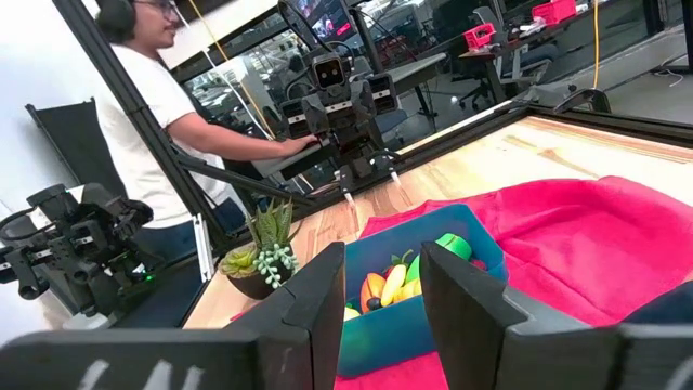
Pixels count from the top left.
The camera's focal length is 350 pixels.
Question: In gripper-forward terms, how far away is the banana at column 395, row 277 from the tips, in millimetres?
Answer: 196 mm

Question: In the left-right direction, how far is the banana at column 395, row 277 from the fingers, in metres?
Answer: 0.030 m right

